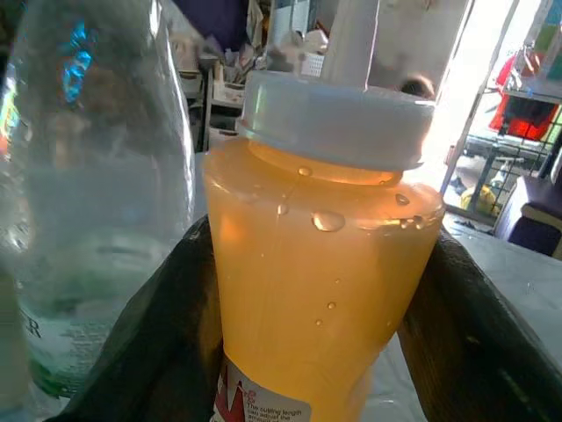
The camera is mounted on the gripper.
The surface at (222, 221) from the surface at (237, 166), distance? 1.0 cm.
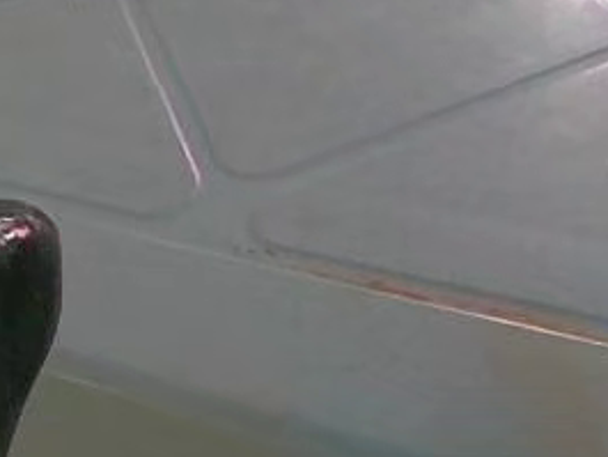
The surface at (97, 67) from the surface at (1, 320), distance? 13.0 cm.
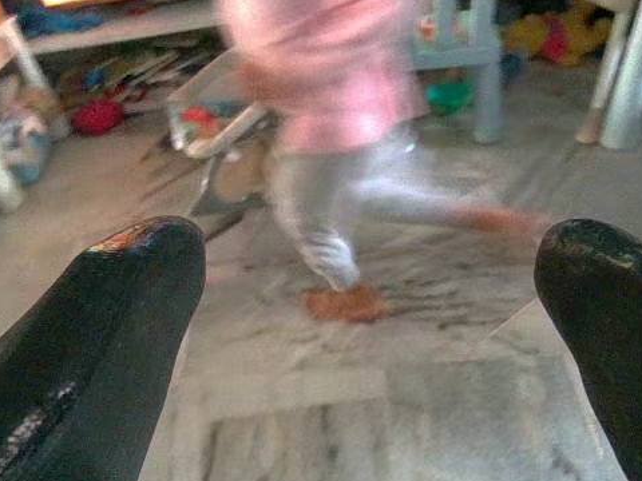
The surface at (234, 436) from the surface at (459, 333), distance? 42.3 cm.
